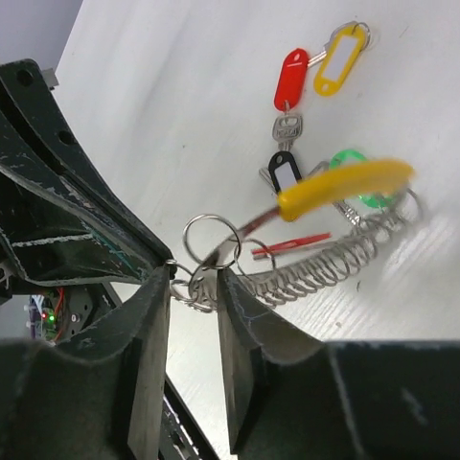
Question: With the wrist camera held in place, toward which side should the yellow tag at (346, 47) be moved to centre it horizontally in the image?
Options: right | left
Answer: left

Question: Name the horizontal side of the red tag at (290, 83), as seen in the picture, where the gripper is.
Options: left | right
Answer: left

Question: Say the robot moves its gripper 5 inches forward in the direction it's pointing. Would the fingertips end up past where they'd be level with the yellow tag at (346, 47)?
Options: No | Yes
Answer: No

